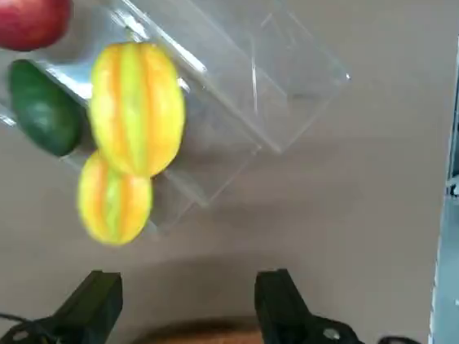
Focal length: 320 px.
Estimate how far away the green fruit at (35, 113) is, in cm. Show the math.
True size: about 5.1 cm
Opposite edges: (21, 128), (61, 88)
Size in the image = sqrt((61 - 21)^2 + (128 - 88)^2) = 57 px
Distance = focal length * true size / size in the image = 320 * 5.1 / 57 = 28.6 cm
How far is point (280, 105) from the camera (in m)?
0.38
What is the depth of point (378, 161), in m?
0.40
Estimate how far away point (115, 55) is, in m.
0.23
